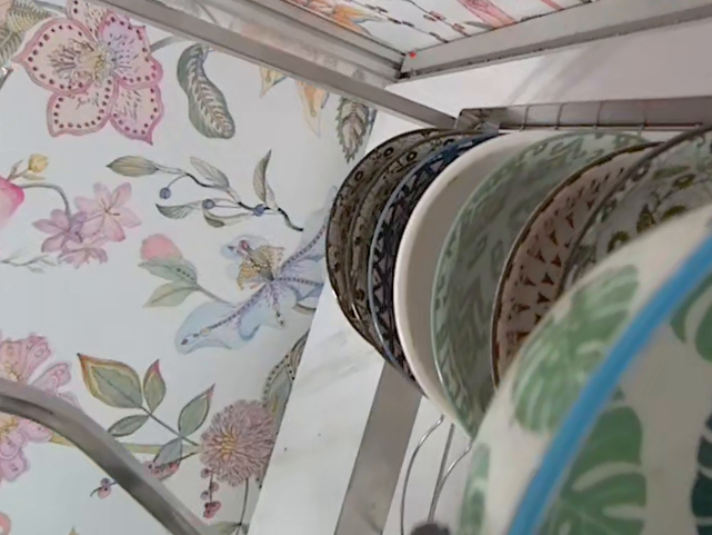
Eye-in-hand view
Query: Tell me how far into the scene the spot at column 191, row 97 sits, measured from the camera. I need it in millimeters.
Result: 861
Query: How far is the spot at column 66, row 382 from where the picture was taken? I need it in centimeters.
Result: 87.6
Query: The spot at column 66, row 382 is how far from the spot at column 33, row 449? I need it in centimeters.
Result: 7.0
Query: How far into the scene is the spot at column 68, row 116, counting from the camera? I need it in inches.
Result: 32.8
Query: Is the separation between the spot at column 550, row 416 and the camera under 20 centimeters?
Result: Yes
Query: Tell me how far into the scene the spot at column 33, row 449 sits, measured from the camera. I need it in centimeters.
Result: 87.8
